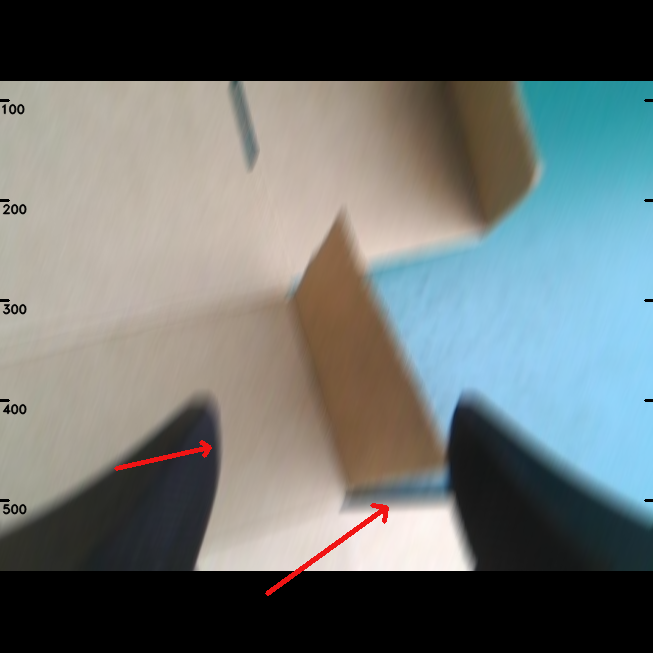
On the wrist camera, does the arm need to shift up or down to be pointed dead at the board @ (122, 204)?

Up

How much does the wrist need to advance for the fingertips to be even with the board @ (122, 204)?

12.0 cm

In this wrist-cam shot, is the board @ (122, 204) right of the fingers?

No

